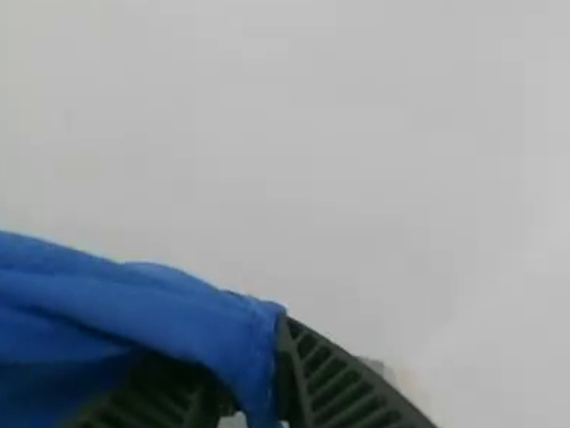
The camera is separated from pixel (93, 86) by 475 mm.
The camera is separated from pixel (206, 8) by 453 mm.
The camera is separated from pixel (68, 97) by 478 mm.
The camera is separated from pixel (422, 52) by 480 mm.
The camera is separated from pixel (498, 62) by 488 mm.
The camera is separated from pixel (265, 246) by 568 mm.
